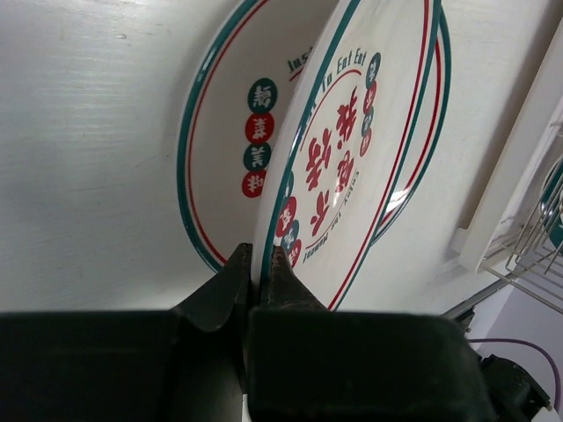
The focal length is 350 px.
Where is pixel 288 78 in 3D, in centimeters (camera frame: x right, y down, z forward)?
(0.7, -7.2, 18.3)

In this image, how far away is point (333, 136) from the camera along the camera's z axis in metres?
0.185

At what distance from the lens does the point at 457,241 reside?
412mm

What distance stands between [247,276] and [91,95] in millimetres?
97

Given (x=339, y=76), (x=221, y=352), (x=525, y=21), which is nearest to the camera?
(x=221, y=352)

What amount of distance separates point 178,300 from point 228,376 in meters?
0.148

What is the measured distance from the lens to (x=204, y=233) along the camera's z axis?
7.88 inches

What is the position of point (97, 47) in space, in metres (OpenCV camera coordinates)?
(-0.068, -0.064, 0.130)

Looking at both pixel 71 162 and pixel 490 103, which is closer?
pixel 71 162

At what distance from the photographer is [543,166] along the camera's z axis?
16.71 inches

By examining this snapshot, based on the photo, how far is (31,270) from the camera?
0.507 ft

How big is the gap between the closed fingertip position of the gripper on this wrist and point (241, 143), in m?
0.067

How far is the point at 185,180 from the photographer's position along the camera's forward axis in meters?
0.177

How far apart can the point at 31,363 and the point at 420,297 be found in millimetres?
476

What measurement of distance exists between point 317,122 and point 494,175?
11.19 inches

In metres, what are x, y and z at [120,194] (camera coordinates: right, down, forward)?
(-0.073, -0.009, 0.162)

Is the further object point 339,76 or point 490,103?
point 490,103

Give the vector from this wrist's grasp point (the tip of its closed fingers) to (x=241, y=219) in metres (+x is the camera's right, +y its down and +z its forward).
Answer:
(-0.015, -0.014, 0.061)

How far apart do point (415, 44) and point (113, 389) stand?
220 mm

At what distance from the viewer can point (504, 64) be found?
29.7 cm

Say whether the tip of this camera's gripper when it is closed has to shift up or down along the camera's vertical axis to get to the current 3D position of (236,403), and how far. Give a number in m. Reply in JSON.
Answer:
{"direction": "down", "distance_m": 0.032}

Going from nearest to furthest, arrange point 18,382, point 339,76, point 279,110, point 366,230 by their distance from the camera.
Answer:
point 18,382
point 339,76
point 279,110
point 366,230

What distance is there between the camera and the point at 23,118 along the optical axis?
5.02 inches

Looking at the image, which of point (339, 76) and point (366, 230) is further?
point (366, 230)

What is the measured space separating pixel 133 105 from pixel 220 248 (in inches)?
3.82

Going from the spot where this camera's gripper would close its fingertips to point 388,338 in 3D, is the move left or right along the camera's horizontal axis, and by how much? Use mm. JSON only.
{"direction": "right", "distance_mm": 16}

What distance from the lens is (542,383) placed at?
0.732 m
